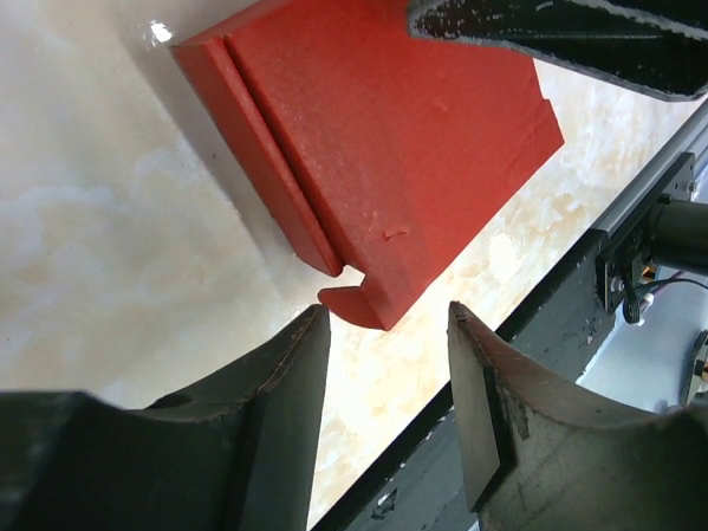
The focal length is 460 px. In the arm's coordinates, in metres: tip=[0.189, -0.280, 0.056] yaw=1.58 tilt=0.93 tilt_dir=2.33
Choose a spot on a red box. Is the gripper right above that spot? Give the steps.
Red box: pixel (382, 142)
Where the gripper would land: (363, 305)
Error right in the image ≈ 0.008 m
Error up in the image ≈ 0.053 m
Image right, in the arm's axes = (cos(yaw), sin(yaw)) = (cos(1.58), sin(1.58)) = (-0.009, 1.000)
Image up, in the arm's axes = (-sin(yaw), cos(yaw)) = (-1.000, -0.009)
Move = error right * image right + error up * image up = 0.008 * (-0.009, 1.000) + 0.053 * (-1.000, -0.009) = (-0.053, 0.008) m
New position = tip + move = (0.189, -0.280) + (-0.053, 0.008) = (0.136, -0.272) m
Distance to move = sqrt((-0.053)^2 + 0.008^2) = 0.054 m
Lined up (within 0.02 m)? 0.054 >= 0.02, so no
